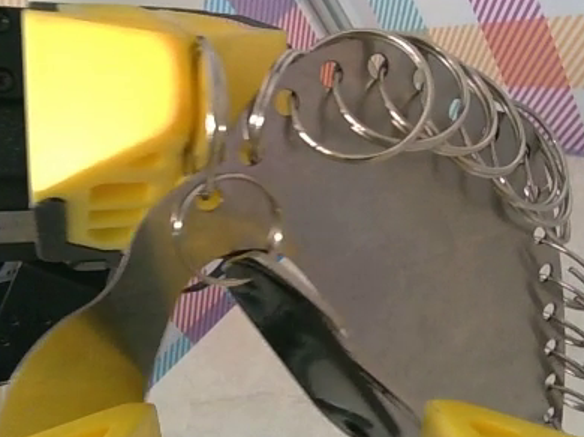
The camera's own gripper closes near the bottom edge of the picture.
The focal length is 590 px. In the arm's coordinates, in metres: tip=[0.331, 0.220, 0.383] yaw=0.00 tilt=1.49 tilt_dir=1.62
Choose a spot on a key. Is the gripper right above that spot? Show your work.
Key: pixel (333, 359)
Spot straight below the gripper: below the image
Gap right in the image: about 0.009 m
Gap up in the image: about 0.012 m
Image right, in the arm's axes = (cos(yaw), sin(yaw)) = (cos(0.00), sin(0.00)) = (1.000, 0.000)
Image up, in the arm's axes = (-sin(yaw), cos(yaw)) = (0.000, 1.000)
Move = gap right * image right + gap up * image up = 0.009 * (1.000, 0.000) + 0.012 * (0.000, 1.000) = (0.009, 0.012) m
Target = tip + move = (0.331, 0.220) + (0.009, 0.012) = (0.340, 0.232) m
Length of the move = sqrt(0.009^2 + 0.012^2) = 0.015 m
Lined up (within 0.02 m)? 0.015 < 0.02, so yes
